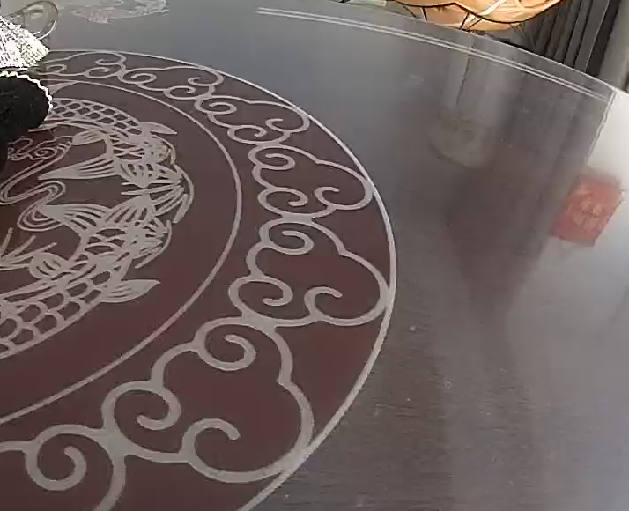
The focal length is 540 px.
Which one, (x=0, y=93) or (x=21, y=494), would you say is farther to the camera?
(x=0, y=93)

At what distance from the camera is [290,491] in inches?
4.63

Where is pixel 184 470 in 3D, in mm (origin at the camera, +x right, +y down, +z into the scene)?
(-29, 49, 116)

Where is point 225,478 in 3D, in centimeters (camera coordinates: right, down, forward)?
(-2.0, 5.1, 11.6)

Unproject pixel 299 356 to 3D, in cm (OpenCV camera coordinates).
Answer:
(-0.4, 2.8, 14.9)

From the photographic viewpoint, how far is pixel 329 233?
0.638ft

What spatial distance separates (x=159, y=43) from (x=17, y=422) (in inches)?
11.09

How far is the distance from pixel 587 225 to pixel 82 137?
0.783 feet

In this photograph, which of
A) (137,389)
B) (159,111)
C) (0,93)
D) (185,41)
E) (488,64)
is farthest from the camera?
(488,64)

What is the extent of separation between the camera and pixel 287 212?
200 millimetres

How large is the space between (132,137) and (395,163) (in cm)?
11.6

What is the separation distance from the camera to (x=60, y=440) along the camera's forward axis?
114mm

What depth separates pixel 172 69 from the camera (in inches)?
11.63

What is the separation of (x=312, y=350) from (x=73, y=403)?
6.7cm

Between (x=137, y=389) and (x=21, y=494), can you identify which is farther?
(x=137, y=389)

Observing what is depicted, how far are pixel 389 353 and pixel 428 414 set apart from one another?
2.2 centimetres

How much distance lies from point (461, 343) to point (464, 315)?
0.01 m

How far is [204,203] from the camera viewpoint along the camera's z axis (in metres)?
0.20

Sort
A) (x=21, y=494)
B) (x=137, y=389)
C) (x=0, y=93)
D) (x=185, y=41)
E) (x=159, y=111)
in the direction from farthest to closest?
(x=185, y=41), (x=159, y=111), (x=0, y=93), (x=137, y=389), (x=21, y=494)

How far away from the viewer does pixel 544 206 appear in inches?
9.85

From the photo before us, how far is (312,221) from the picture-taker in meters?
0.20

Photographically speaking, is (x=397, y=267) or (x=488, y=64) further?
(x=488, y=64)

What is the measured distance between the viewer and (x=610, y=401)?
0.535 feet
